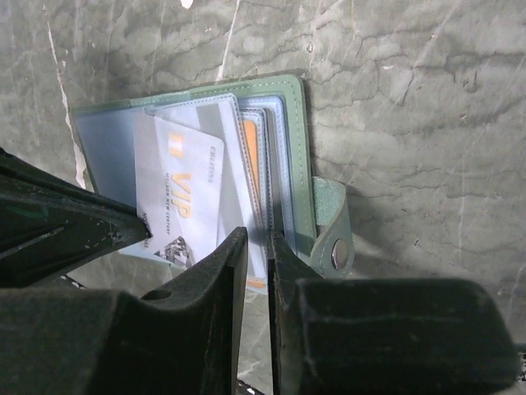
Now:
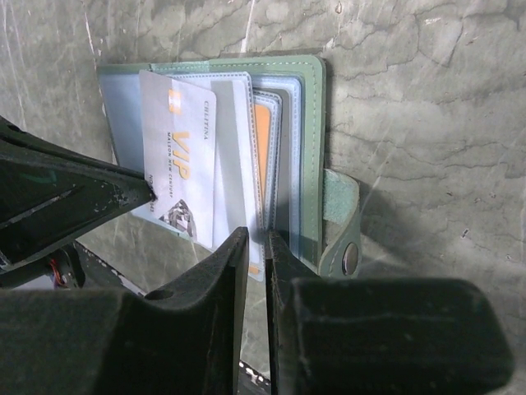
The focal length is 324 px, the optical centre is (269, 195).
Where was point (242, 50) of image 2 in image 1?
[219, 75]
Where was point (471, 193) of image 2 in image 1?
[421, 210]
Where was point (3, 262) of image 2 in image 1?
out of view
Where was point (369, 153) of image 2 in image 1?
[336, 174]
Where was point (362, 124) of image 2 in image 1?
[330, 149]
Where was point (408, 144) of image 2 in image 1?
[370, 167]
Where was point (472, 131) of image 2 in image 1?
[422, 159]
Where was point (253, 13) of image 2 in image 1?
[230, 43]
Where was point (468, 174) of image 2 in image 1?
[418, 193]
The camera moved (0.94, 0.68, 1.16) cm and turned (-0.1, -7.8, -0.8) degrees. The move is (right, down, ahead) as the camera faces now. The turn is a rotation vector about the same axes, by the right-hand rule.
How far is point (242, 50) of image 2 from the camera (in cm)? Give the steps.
Same point in image 1: (219, 75)
Lens distortion: small
Corrected for the turn = (219, 75) rotated by (0.1, 7.8, 0.8) degrees = (265, 75)
Parallax in y = 75 - 50 = 25 px
Pixels from centre = 75 - 195 = -120 px
Depth = (focal length * move down - pixels from centre * move ahead) / parallax = (324 * 0.68 - (-120) * 1.16) / 25 = (220.32 - (-139.2)) / 25 = 359.52 / 25 = 14.4 cm
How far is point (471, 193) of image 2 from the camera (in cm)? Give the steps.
Same point in image 1: (421, 210)
Lens distortion: small
Corrected for the turn = (421, 210) rotated by (0.1, 7.8, 0.8) degrees = (479, 213)
Parallax in y = 213 - 193 = 20 px
Pixels from centre = 213 - 195 = 18 px
Depth = (focal length * move down - pixels from centre * move ahead) / parallax = (324 * 0.68 - 18 * 1.16) / 20 = (220.32 - 20.88) / 20 = 199.44 / 20 = 10.0 cm
